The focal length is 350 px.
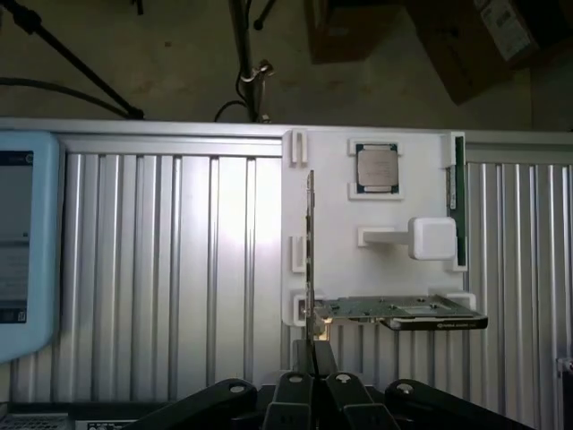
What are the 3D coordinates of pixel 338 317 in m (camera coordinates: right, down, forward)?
(0.044, 0.082, 0.293)

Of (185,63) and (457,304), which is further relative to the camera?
(185,63)

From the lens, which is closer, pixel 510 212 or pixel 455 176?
pixel 455 176

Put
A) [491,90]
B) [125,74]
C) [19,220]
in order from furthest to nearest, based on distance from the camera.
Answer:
[491,90]
[125,74]
[19,220]

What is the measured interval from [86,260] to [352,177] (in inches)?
11.57

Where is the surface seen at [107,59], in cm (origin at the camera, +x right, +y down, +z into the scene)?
(-62.3, -55.9, 122.2)

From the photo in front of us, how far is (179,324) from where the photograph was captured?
0.369 meters

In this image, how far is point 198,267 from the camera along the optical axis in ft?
1.229

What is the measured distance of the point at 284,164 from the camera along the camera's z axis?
0.379m

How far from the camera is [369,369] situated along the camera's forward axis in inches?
14.98

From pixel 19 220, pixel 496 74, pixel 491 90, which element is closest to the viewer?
pixel 19 220

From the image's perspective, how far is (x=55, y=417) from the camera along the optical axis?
1.136ft

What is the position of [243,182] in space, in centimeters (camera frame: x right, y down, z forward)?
(-4.6, -4.0, 38.2)

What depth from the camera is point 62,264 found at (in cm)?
36.4

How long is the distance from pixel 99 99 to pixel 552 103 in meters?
1.580

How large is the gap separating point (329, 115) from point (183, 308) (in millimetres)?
1029

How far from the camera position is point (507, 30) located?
3.138 feet

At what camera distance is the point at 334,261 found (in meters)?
0.373

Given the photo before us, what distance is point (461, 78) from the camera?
1.195 meters

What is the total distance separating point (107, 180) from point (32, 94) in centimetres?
114.1

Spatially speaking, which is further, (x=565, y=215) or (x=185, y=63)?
(x=185, y=63)

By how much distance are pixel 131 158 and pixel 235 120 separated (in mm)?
896

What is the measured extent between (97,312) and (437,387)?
14.75 inches
